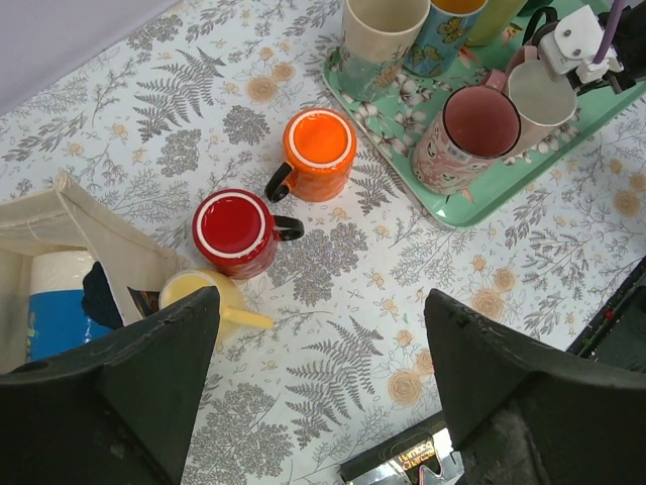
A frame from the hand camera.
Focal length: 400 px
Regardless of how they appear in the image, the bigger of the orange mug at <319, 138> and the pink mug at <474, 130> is the pink mug.
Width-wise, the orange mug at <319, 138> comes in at 7.7 cm.
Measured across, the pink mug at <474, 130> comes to 7.9 cm.
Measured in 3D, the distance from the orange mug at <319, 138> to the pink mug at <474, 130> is 16.7 cm.
